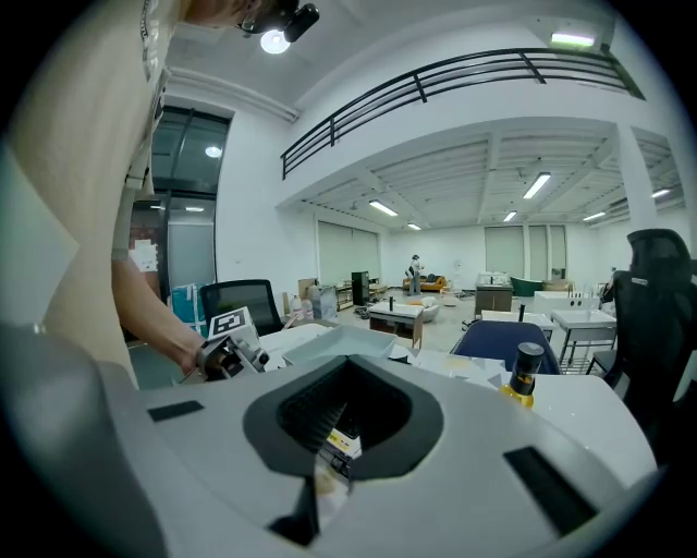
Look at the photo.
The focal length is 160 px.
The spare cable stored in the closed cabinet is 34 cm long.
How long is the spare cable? 34 cm
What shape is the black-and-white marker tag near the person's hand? Roughly square
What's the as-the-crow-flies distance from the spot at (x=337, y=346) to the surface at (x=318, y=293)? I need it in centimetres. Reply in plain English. They're about 318.5 centimetres apart.
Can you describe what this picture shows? A wide-angle view from a gripper shows a bright white workshop-like room with tables, chairs and a railed upper level, with a person's arm close by on the left and another person standing in the background.
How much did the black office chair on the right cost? I can't tell the chair's price from a photo.
